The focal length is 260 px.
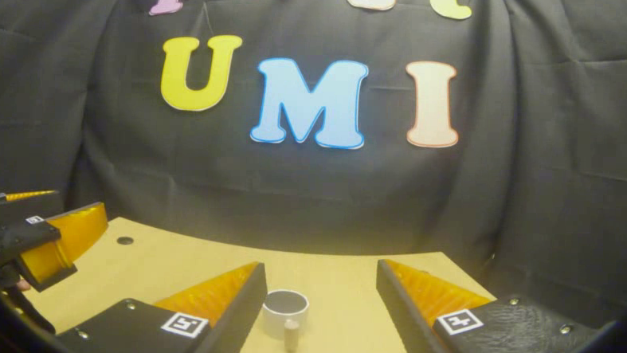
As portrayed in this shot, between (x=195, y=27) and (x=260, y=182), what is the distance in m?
0.700

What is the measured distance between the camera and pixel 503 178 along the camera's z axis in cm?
71.6

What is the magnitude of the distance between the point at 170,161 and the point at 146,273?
1.534 feet

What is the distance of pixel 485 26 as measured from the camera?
0.649m

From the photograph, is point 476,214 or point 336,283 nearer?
point 336,283

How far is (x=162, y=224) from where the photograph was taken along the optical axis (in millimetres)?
821

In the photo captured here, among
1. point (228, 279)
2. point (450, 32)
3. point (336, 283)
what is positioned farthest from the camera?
point (450, 32)

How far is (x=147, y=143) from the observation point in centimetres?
78.0

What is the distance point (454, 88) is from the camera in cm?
71.2

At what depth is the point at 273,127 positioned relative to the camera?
2.516 ft

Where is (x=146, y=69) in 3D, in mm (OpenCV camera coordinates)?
(-643, -427, 736)

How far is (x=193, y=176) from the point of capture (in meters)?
0.800

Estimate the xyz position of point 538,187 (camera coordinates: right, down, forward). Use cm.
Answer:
(72.3, 7.5, 59.4)

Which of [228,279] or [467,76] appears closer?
[228,279]

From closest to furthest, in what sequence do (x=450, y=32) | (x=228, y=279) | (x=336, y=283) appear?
(x=228, y=279) < (x=336, y=283) < (x=450, y=32)

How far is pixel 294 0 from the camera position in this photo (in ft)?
2.346

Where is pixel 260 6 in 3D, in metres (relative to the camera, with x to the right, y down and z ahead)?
(-0.202, -0.684, 0.722)

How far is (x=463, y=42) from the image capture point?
694 millimetres

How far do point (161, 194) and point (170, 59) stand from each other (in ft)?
1.830

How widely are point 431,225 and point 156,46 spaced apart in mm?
1235

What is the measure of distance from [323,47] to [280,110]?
0.908 feet

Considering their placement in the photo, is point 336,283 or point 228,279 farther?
point 336,283

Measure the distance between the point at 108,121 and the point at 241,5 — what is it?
2.421 ft
